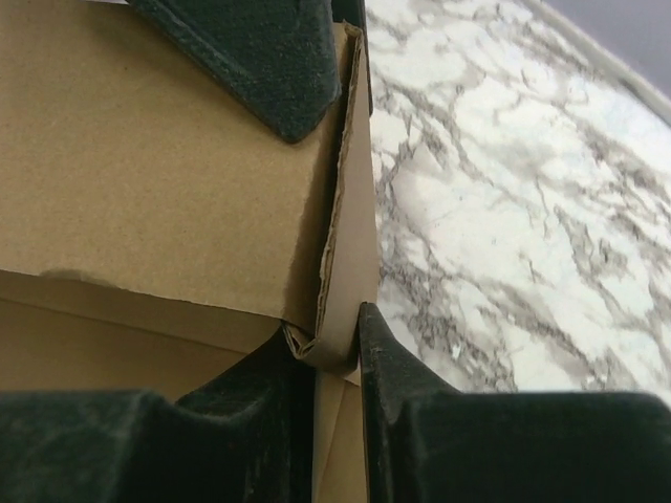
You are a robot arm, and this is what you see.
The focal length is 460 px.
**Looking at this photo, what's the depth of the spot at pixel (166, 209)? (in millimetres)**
82 mm

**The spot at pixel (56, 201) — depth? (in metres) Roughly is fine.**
0.08 m

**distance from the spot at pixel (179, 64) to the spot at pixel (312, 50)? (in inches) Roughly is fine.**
1 in

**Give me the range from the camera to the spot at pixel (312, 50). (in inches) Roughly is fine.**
3 in

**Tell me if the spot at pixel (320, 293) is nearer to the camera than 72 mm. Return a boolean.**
false

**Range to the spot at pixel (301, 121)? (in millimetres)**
81 mm

